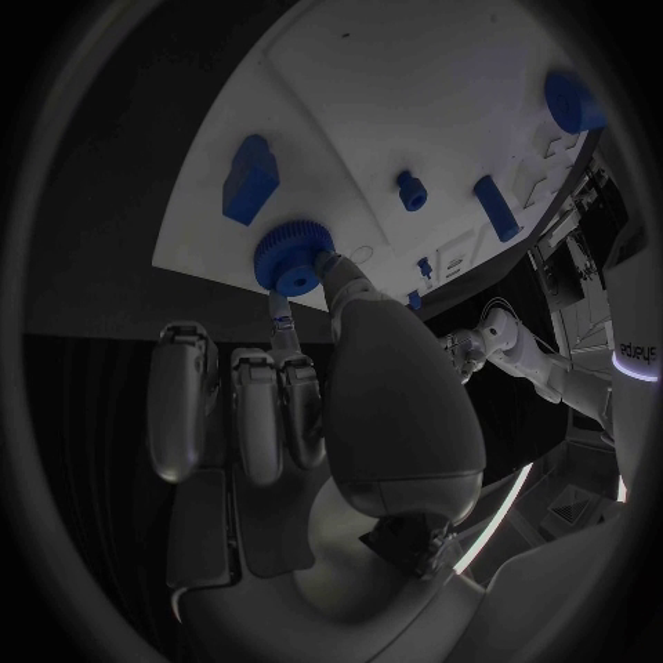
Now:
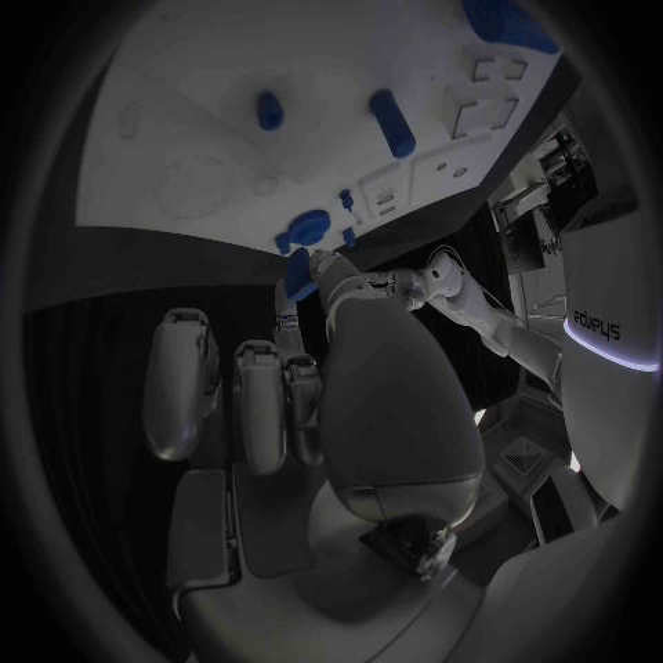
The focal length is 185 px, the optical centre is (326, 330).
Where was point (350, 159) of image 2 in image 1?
[438, 231]
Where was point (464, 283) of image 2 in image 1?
[519, 334]
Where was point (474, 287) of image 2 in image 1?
[527, 337]
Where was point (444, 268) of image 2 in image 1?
[500, 324]
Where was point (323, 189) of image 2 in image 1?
[408, 259]
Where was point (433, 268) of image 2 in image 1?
[490, 326]
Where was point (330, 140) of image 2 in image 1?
[436, 217]
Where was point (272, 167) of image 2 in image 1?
[374, 238]
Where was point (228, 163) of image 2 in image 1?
[338, 230]
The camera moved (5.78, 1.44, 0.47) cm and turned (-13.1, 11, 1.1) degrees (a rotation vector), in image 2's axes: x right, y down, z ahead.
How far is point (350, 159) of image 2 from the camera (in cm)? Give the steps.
In image 1: (438, 231)
Lens distortion: too large to triangulate
Estimated depth ≈ 14.8 cm
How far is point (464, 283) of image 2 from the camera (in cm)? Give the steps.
In image 1: (519, 334)
Lens distortion: too large to triangulate
Estimated depth ≈ 37.7 cm
